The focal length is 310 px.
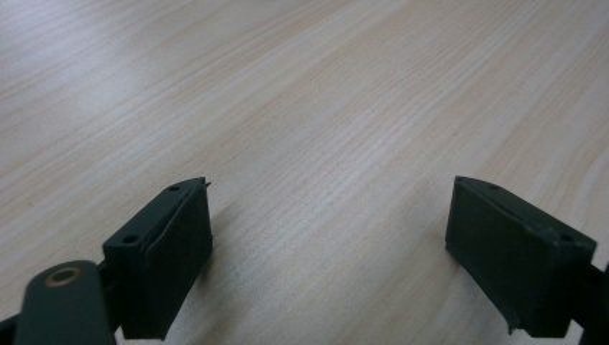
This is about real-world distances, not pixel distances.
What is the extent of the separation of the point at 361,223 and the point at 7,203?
12.6 centimetres

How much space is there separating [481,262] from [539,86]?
11.0cm

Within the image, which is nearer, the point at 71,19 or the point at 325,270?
the point at 325,270

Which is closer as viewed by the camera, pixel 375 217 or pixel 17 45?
pixel 375 217

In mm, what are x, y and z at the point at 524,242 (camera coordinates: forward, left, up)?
(62, -44, -14)

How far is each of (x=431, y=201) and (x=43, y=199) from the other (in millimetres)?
140

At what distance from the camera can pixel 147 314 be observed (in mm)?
63

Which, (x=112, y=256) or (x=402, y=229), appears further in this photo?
(x=402, y=229)

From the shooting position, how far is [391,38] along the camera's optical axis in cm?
15.6

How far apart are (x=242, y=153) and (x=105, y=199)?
0.169 ft

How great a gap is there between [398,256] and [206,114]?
94mm

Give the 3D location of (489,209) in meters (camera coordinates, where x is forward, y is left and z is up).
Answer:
(0.073, -0.044, -0.009)

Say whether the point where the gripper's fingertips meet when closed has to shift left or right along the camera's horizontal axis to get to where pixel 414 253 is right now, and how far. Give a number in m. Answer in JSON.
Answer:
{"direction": "right", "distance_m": 0.027}

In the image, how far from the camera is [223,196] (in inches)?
4.46

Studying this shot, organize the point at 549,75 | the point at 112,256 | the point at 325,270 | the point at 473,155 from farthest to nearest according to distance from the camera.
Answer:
1. the point at 549,75
2. the point at 473,155
3. the point at 325,270
4. the point at 112,256

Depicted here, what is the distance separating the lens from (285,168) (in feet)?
0.39

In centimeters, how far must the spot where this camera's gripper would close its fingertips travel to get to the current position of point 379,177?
2.0

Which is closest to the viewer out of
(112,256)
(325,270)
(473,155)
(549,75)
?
(112,256)

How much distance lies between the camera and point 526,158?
0.12 meters

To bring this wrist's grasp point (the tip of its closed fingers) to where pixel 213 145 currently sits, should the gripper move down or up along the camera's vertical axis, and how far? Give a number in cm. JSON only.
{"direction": "up", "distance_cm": 1.8}

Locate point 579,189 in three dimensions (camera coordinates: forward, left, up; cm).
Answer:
(11.6, -10.3, -0.6)

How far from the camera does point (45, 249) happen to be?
103 mm

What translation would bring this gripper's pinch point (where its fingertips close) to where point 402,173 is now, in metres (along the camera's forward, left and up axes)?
(0.005, -0.028, 0.007)

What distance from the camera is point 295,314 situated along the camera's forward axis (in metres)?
0.10

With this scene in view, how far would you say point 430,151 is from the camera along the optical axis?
0.12 m

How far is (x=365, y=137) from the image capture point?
12.7 centimetres

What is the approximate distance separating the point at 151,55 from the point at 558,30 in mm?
205
